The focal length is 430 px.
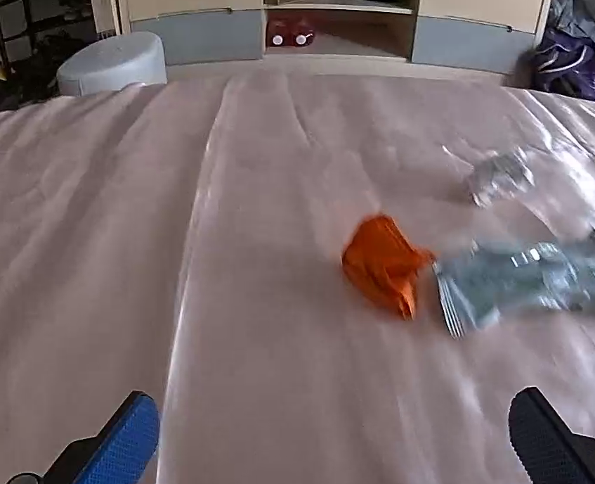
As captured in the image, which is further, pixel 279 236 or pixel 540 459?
pixel 279 236

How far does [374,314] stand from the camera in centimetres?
20.9

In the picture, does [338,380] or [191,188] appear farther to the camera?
[191,188]

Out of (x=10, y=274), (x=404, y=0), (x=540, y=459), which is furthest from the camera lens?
(x=404, y=0)

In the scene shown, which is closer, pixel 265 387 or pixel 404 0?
pixel 265 387

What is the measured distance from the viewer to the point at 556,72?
123.4 centimetres

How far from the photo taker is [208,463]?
0.15m

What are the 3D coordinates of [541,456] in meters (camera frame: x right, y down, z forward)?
(0.053, 0.047, 0.076)

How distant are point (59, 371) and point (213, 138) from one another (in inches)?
8.31

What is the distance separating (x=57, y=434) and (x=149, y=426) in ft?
0.32

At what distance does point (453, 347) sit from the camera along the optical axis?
19.3 cm

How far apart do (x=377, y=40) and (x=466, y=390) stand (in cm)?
152.0

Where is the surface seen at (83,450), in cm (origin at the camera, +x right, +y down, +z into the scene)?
(-4.7, 4.3, 7.6)

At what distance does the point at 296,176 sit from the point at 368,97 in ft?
0.50

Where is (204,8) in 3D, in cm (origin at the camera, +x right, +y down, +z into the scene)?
(-31.2, -75.1, 122.8)

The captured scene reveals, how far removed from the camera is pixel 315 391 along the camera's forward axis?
0.18 m

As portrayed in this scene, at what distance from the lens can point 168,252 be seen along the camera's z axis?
241 millimetres

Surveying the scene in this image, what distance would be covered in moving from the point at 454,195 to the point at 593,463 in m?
0.24

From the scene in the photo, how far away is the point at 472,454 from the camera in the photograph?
0.15 meters

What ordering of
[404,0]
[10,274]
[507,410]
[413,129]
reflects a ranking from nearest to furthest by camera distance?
[507,410]
[10,274]
[413,129]
[404,0]

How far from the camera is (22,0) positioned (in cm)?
137.9

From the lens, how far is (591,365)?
7.08 inches

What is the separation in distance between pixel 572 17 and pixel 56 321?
1.75 m
